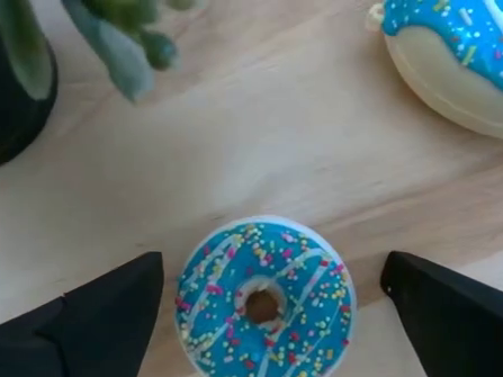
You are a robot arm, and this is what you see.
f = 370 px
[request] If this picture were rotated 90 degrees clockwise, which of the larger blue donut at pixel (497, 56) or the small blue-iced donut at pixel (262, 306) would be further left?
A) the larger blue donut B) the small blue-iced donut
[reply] B)
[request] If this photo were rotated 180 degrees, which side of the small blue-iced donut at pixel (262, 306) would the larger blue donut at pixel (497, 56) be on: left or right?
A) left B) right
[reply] A)
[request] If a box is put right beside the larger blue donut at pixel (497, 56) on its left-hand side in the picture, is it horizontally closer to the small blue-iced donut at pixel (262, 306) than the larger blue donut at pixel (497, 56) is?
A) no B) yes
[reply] B)
